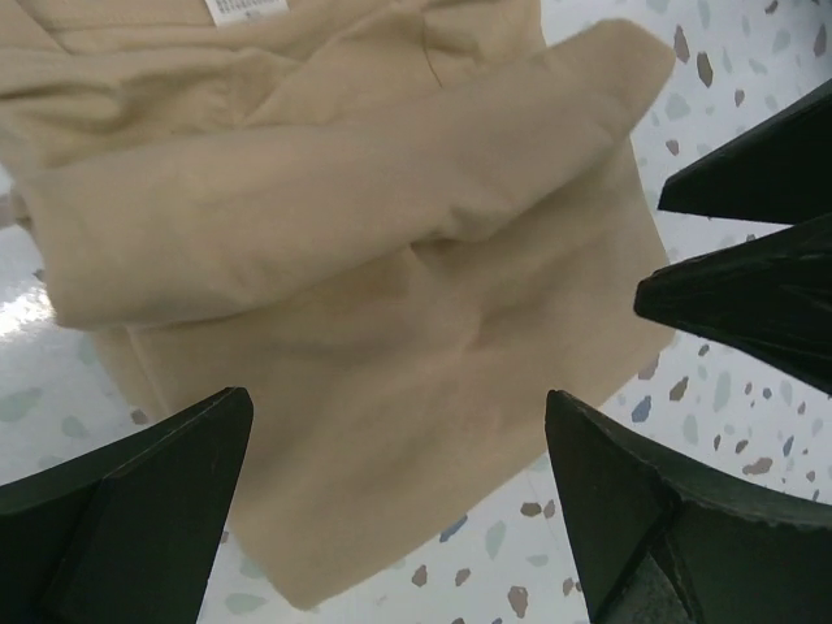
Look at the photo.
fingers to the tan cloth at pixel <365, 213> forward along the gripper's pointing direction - 5 cm.
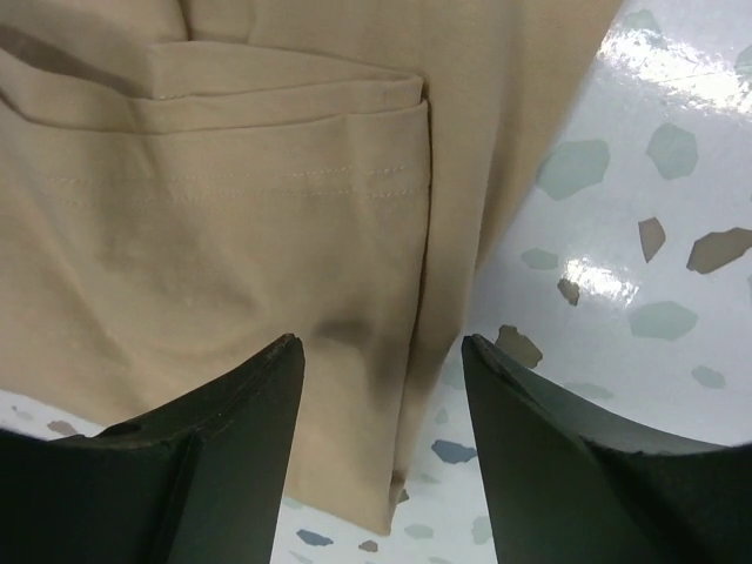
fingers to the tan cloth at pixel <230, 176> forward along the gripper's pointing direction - 4 cm.
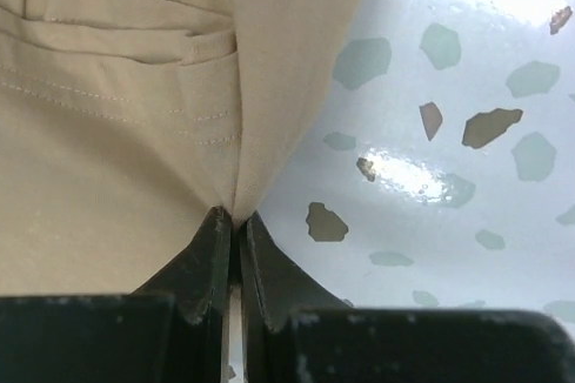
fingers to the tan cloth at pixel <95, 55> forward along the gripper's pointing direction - 5 cm.
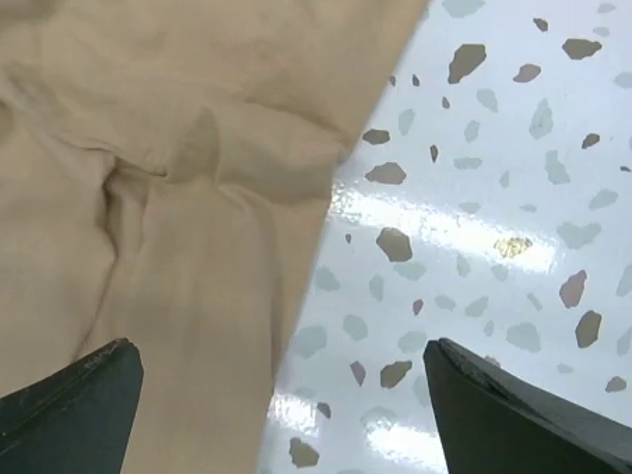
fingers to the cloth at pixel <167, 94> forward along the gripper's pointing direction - 18 cm.
